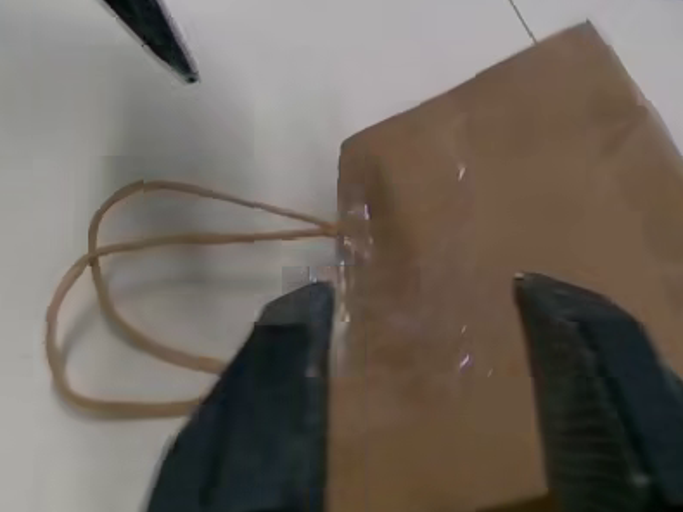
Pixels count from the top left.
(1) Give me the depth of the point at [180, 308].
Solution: Roughly 24.7 centimetres from the viewpoint.
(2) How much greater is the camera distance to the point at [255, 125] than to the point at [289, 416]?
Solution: Just about 27.5 centimetres.
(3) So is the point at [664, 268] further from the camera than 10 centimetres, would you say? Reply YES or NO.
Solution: YES.
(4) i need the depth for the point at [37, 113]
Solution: It's roughly 30.6 centimetres from the lens.
